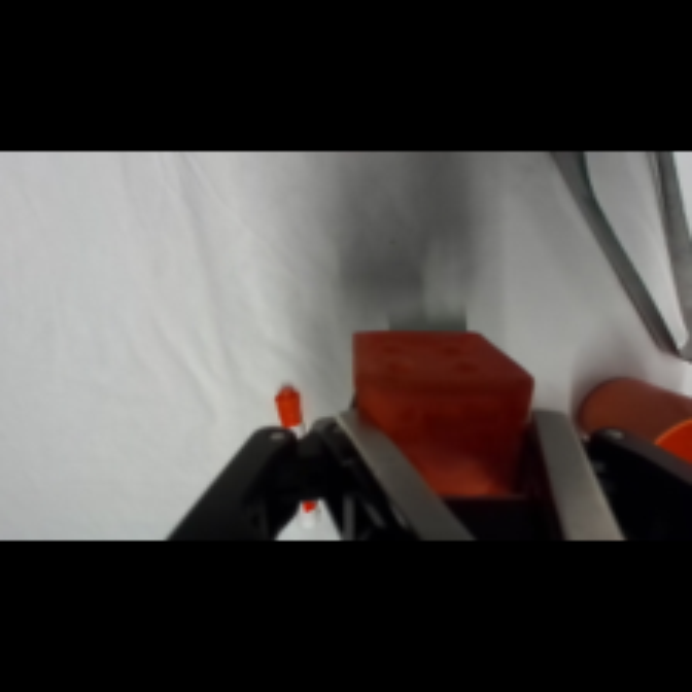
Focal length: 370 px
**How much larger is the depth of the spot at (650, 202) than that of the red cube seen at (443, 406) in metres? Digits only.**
0.136

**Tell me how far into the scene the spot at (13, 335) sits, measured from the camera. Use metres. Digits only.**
0.298

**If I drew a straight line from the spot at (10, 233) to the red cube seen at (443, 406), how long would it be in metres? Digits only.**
0.339

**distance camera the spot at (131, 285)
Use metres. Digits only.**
0.282

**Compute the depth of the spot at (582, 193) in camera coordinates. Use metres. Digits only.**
0.247

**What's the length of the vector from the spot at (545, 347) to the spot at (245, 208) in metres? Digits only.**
0.241

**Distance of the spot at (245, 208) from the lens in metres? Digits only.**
0.263

